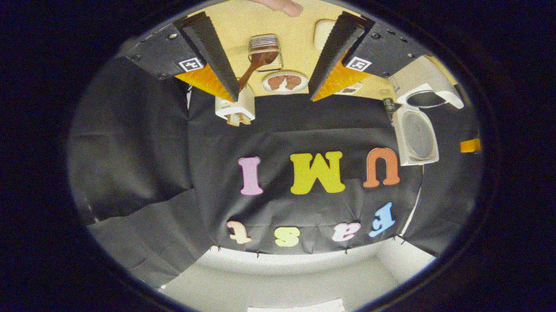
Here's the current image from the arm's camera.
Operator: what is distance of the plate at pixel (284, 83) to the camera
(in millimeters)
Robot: 552
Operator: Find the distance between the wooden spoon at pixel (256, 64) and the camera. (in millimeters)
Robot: 260
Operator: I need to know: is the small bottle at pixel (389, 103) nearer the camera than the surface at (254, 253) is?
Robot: yes
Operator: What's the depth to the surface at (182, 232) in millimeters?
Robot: 689
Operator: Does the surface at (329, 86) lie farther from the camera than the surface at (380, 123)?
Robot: no
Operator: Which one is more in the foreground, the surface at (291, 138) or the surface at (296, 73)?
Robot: surface at (296, 73)
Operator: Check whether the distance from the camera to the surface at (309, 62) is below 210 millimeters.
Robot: no
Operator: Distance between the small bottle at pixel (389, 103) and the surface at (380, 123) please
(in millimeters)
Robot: 340
